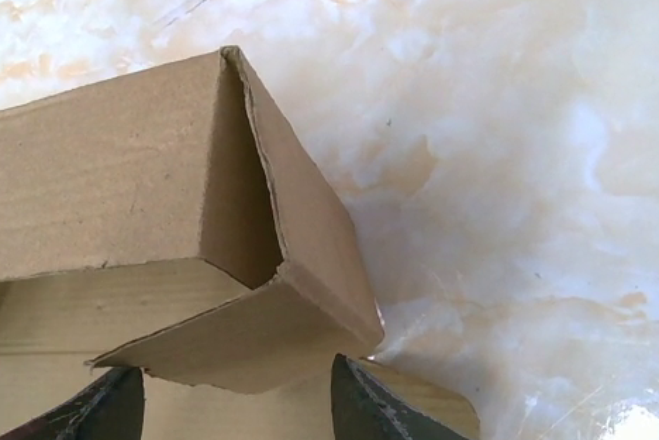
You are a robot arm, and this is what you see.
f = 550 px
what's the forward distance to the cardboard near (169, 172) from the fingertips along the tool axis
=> 0.011 meters.
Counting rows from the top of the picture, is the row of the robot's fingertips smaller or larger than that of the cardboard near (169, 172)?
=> Larger.
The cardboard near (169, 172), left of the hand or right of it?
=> Left.
